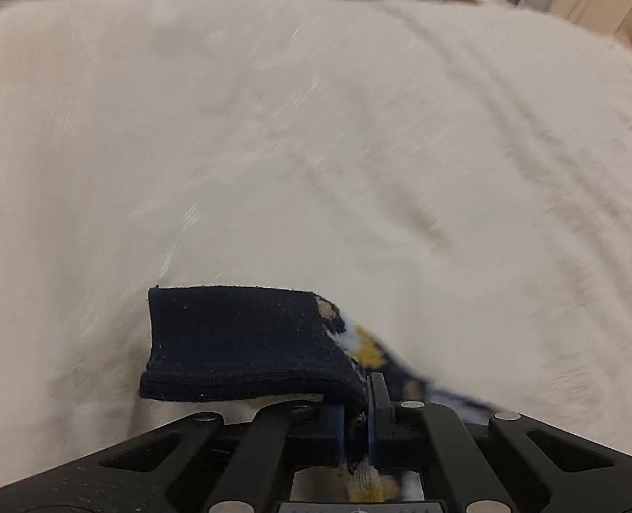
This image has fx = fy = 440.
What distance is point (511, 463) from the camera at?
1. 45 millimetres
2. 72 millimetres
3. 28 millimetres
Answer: 2
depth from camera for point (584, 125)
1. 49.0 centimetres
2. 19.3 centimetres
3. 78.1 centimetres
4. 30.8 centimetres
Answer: 1
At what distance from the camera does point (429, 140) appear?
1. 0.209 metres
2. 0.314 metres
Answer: 2
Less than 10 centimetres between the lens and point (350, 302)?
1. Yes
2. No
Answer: 2
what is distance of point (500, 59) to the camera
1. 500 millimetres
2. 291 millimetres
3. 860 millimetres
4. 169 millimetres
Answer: 1
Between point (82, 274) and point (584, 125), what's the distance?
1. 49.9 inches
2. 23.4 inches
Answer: 2
